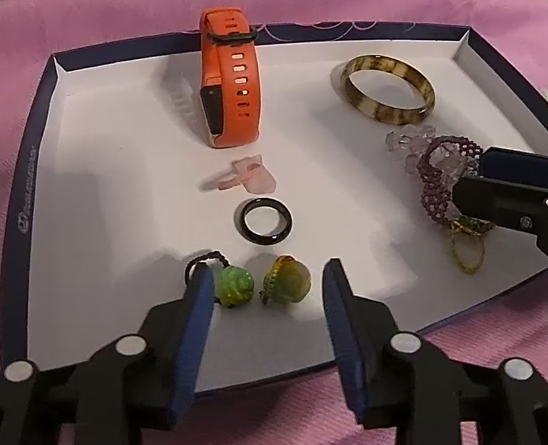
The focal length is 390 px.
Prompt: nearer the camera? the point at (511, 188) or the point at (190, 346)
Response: the point at (190, 346)

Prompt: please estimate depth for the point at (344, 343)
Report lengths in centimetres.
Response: 8.9 cm

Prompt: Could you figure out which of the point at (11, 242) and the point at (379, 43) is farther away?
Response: the point at (379, 43)

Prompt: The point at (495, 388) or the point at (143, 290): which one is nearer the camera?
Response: the point at (495, 388)

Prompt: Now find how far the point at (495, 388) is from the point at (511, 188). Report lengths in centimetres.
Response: 9.7 cm

